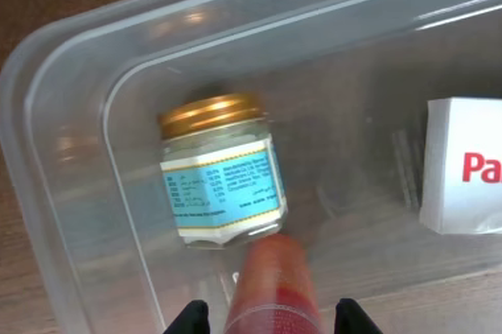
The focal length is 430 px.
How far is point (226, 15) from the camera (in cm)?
18.6
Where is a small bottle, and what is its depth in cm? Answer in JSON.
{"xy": [225, 188], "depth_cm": 14.7}
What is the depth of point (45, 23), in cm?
19.1
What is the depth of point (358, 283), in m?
0.196
